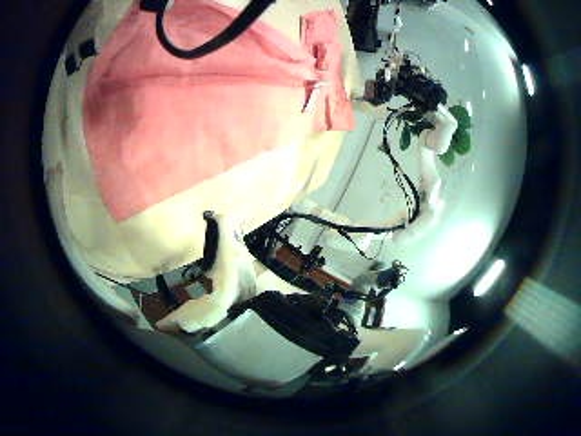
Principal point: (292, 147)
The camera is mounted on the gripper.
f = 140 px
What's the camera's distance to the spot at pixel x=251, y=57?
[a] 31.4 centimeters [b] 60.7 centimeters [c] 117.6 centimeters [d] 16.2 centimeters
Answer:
d
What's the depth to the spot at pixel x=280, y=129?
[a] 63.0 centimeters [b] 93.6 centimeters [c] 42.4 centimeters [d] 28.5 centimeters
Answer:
d
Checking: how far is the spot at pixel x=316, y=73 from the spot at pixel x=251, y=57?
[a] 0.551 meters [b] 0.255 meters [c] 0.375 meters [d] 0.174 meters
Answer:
d
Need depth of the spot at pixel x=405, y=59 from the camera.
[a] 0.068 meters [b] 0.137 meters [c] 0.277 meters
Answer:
c
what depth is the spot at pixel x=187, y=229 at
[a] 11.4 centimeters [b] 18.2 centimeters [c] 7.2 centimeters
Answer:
b
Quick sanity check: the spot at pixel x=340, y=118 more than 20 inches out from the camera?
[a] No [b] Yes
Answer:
a
